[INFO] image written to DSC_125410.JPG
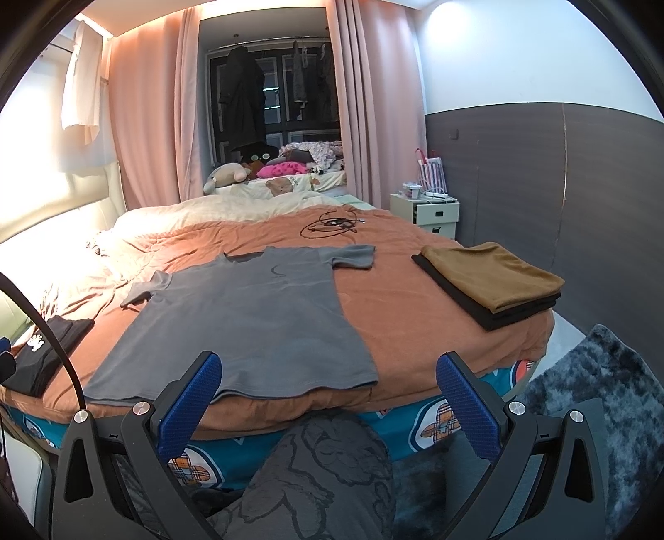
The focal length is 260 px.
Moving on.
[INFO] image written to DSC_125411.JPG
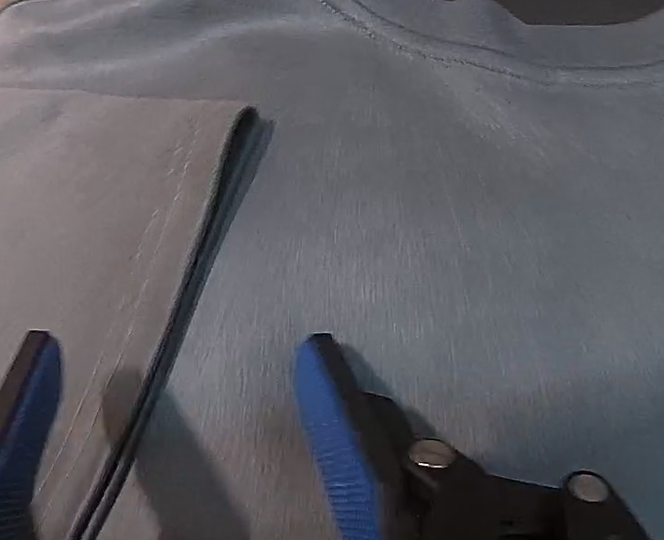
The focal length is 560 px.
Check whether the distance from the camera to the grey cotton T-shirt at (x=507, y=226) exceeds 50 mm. Yes
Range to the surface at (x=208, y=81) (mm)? About 131 mm
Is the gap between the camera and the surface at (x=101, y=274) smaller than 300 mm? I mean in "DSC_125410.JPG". No
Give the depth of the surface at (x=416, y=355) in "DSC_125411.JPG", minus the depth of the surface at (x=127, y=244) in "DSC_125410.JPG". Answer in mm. -834 mm
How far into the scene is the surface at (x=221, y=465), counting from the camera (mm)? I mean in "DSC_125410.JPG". About 279 mm
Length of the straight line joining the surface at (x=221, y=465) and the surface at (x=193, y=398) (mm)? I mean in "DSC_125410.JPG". About 325 mm
